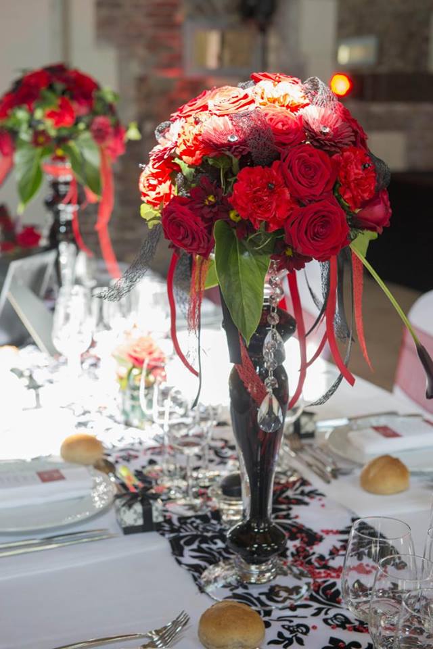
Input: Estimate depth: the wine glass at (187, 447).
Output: 1.94 m
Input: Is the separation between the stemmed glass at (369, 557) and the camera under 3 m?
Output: yes
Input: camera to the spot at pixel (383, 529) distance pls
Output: 1.58 m
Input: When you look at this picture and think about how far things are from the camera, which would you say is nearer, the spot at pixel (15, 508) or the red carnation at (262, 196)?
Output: the red carnation at (262, 196)
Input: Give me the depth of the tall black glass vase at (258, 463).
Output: 1.73 m
